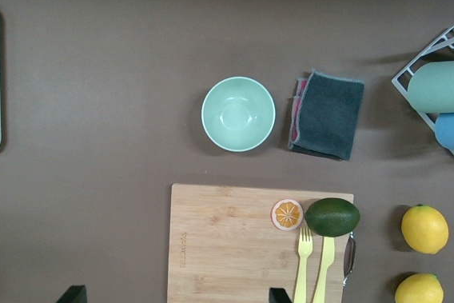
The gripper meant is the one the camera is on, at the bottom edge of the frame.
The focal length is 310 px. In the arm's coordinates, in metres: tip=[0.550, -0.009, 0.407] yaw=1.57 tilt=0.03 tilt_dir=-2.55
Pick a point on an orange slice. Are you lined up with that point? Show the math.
Orange slice: pixel (287, 211)
Where the gripper would land: (197, 196)
Offset right in the picture ~ 0.161 m
Offset up in the picture ~ -0.028 m
Picture right, in the arm's axes = (cos(yaw), sin(yaw)) = (cos(1.57), sin(1.57)) = (0.001, 1.000)
Picture up, in the arm's axes = (-sin(yaw), cos(yaw)) = (-1.000, 0.001)
Move = offset right * picture right + offset up * picture up = 0.161 * (0.001, 1.000) + (-0.028) * (-1.000, 0.001) = (0.028, 0.161) m
Target = tip + move = (0.550, -0.009) + (0.028, 0.161) = (0.578, 0.152) m
Distance to move = sqrt(0.028**2 + 0.161**2) = 0.163 m
Lined up (within 0.02 m)? 0.163 >= 0.02, so no
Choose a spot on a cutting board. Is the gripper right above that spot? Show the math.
Cutting board: pixel (229, 253)
Where the gripper would land: (197, 196)
Offset right in the picture ~ 0.058 m
Offset up in the picture ~ -0.107 m
Picture right, in the arm's axes = (cos(yaw), sin(yaw)) = (cos(1.57), sin(1.57)) = (0.001, 1.000)
Picture up, in the arm's axes = (-sin(yaw), cos(yaw)) = (-1.000, 0.001)
Move = offset right * picture right + offset up * picture up = 0.058 * (0.001, 1.000) + (-0.107) * (-1.000, 0.001) = (0.107, 0.058) m
Target = tip + move = (0.550, -0.009) + (0.107, 0.058) = (0.657, 0.049) m
Distance to move = sqrt(0.107**2 + 0.058**2) = 0.122 m
Lined up (within 0.02 m)? 0.122 >= 0.02, so no
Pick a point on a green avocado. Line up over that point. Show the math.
Green avocado: pixel (331, 217)
Where the gripper would land: (197, 196)
Offset right in the picture ~ 0.219 m
Offset up in the picture ~ -0.029 m
Picture right, in the arm's axes = (cos(yaw), sin(yaw)) = (cos(1.57), sin(1.57)) = (0.001, 1.000)
Picture up, in the arm's axes = (-sin(yaw), cos(yaw)) = (-1.000, 0.001)
Move = offset right * picture right + offset up * picture up = 0.219 * (0.001, 1.000) + (-0.029) * (-1.000, 0.001) = (0.029, 0.219) m
Target = tip + move = (0.550, -0.009) + (0.029, 0.219) = (0.579, 0.210) m
Distance to move = sqrt(0.029**2 + 0.219**2) = 0.221 m
Lined up before the move (within 0.02 m)? 0.221 >= 0.02, so no
